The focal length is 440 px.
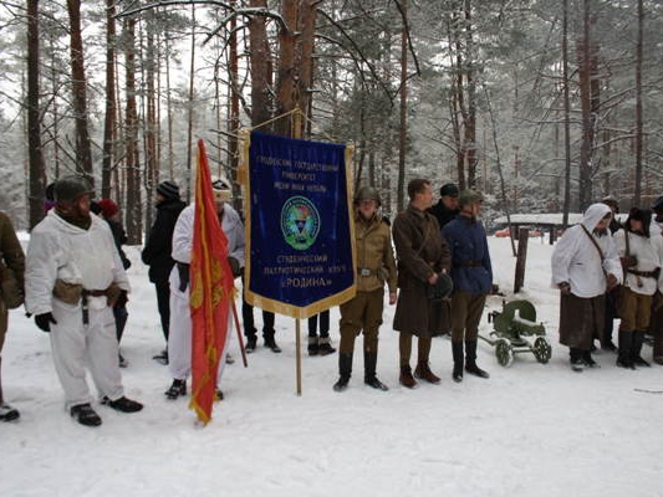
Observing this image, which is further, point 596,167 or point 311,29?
point 596,167

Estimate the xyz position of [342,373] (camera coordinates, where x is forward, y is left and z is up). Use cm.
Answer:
(479, -12, -135)

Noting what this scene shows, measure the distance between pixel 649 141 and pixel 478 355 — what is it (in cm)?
2298

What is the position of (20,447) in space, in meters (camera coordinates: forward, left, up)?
(3.27, 2.28, -1.46)

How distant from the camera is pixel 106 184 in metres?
13.6

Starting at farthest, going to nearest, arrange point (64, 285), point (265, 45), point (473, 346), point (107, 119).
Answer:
point (107, 119)
point (265, 45)
point (473, 346)
point (64, 285)

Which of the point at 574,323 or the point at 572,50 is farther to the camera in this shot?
the point at 572,50

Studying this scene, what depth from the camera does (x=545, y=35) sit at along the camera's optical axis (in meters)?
19.5

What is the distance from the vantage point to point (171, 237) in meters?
5.34

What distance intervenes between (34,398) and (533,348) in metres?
5.86

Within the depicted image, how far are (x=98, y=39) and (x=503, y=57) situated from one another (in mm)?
15451

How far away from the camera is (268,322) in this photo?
620 cm

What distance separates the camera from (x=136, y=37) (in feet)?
53.4

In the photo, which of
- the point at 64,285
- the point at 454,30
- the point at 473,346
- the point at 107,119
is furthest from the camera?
the point at 454,30

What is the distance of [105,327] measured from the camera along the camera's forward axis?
154 inches

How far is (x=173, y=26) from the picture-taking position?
46.0 ft

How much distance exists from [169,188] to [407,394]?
12.1ft

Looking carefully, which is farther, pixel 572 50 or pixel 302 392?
pixel 572 50

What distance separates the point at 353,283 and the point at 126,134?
50.7ft

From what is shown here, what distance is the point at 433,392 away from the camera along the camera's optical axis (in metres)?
4.84

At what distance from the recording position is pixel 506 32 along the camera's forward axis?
16.2 m

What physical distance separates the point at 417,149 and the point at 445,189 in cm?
1665

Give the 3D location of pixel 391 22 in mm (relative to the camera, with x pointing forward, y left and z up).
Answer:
(11099, -1505, 5674)
